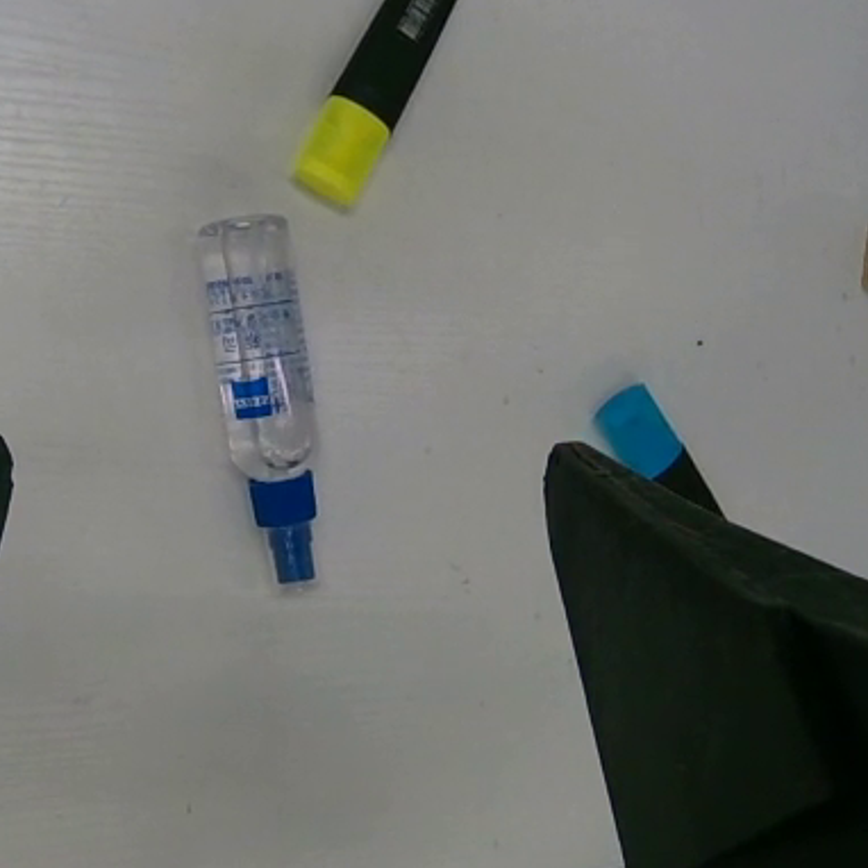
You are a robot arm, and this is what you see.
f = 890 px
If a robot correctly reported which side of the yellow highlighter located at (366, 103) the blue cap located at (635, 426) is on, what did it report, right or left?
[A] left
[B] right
[B]
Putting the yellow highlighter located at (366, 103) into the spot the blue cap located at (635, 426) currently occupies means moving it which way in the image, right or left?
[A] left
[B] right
[B]
